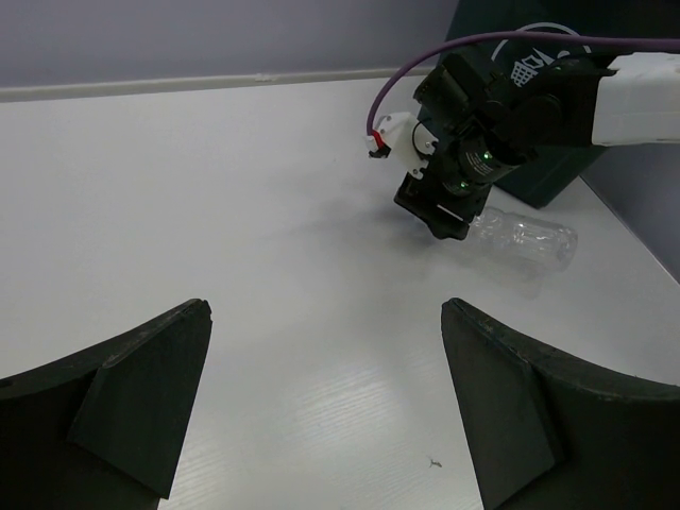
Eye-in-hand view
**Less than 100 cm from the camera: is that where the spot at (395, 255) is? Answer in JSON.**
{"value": true}

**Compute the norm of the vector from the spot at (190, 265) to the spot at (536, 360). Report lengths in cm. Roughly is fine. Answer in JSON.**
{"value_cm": 45}

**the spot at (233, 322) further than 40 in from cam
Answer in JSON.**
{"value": false}

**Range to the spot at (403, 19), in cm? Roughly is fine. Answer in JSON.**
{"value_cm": 76}

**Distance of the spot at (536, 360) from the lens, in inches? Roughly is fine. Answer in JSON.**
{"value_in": 3}

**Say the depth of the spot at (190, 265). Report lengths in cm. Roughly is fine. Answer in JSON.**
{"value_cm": 48}

